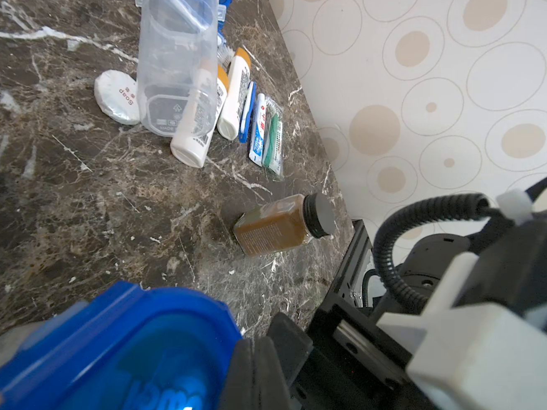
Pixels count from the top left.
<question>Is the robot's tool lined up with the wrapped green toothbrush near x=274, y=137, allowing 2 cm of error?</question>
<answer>No</answer>
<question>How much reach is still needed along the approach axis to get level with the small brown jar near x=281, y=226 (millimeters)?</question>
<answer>183 mm</answer>
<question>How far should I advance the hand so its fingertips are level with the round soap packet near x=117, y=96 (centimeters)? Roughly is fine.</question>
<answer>19 cm</answer>
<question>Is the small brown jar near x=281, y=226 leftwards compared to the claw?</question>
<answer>No</answer>
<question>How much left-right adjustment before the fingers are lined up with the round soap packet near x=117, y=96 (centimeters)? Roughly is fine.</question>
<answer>12 cm left</answer>
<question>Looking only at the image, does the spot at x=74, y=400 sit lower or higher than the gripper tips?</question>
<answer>Lower</answer>
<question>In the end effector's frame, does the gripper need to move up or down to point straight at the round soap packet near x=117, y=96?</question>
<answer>Up</answer>
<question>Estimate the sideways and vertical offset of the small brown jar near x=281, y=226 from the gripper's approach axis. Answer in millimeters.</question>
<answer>31 mm right, 69 mm down</answer>
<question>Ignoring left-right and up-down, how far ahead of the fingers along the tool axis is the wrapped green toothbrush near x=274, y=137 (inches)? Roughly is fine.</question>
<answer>14 in</answer>
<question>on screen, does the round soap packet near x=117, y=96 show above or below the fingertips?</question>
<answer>Above</answer>
